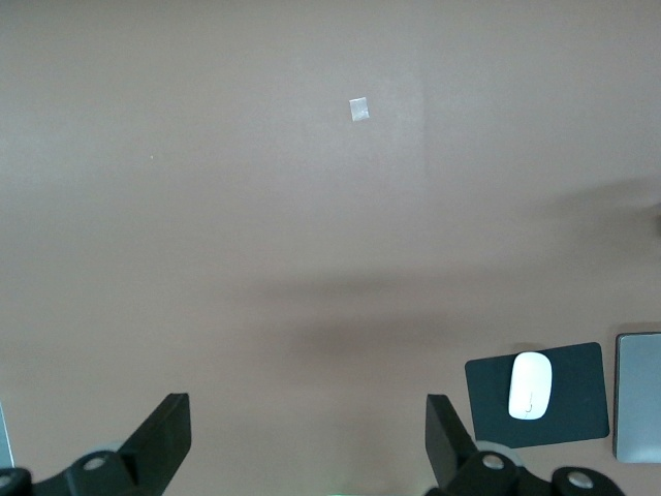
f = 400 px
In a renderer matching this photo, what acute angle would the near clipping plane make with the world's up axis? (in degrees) 79
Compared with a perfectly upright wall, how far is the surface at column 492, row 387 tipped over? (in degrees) 89
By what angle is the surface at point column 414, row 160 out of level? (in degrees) 0
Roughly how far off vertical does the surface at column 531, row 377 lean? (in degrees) 88
